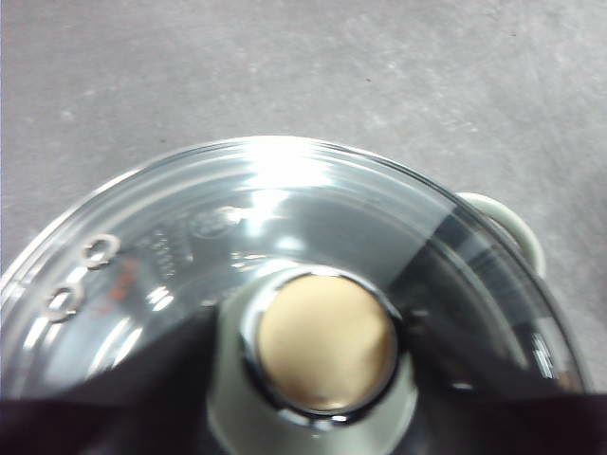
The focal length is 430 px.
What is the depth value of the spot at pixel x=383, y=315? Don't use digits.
twelve centimetres

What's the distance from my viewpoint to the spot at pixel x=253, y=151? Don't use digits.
twenty-two centimetres

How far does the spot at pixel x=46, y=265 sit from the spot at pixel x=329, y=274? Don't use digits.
thirteen centimetres

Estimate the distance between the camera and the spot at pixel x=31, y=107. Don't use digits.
thirty-nine centimetres

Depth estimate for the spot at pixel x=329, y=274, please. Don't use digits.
thirteen centimetres

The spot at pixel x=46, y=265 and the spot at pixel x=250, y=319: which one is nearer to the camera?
the spot at pixel x=250, y=319

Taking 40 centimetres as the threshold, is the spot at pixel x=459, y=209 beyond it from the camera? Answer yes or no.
no

